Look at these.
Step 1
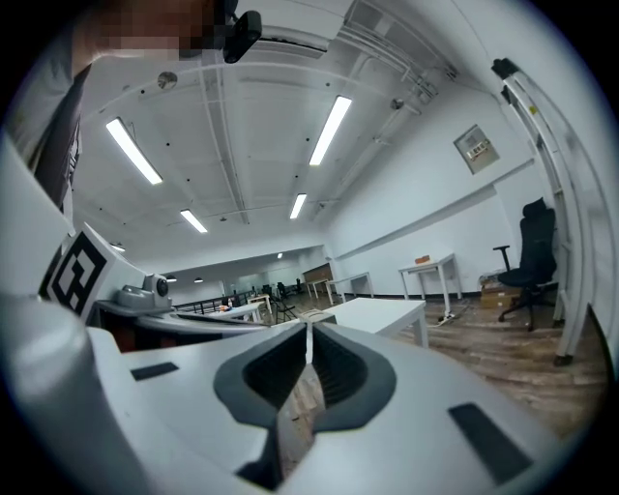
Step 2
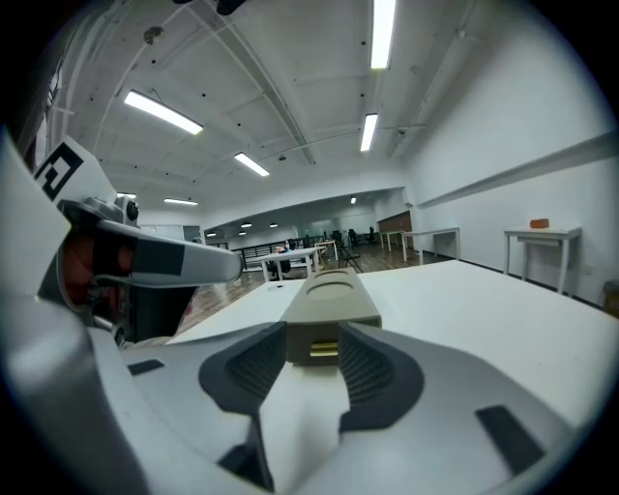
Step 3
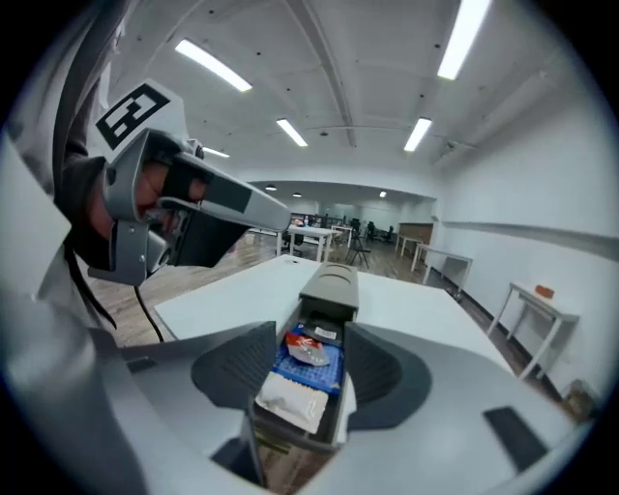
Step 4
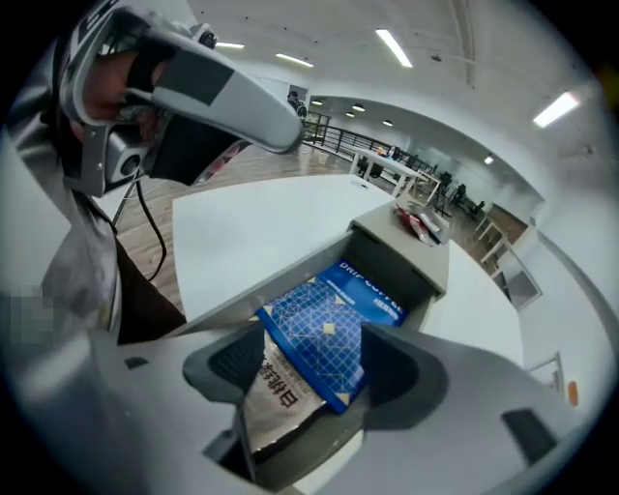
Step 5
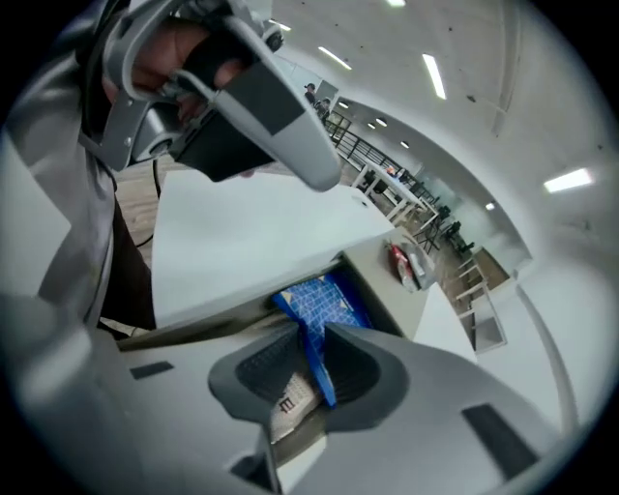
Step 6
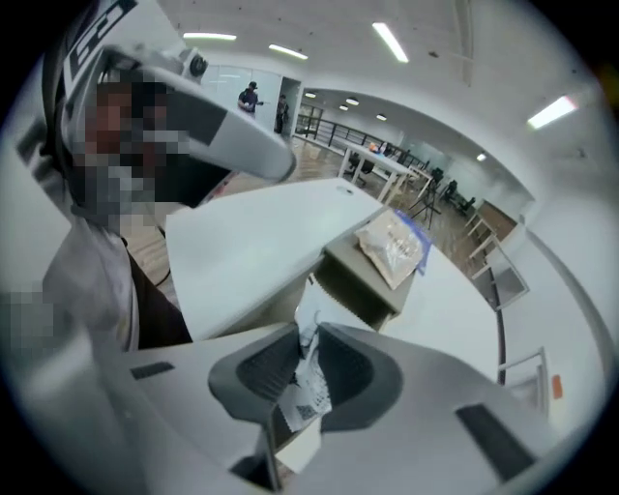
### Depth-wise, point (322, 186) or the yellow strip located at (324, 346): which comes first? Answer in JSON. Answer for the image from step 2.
{"result": "yellow strip located at (324, 346)"}

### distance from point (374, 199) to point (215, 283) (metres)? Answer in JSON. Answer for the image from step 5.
{"result_m": 3.35}

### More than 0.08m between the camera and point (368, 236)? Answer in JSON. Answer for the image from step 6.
{"result": true}

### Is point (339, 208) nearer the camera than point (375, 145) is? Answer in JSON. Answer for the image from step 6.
{"result": true}

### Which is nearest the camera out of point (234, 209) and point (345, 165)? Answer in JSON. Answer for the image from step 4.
{"result": "point (234, 209)"}

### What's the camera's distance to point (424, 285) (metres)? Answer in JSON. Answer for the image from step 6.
{"result_m": 0.27}

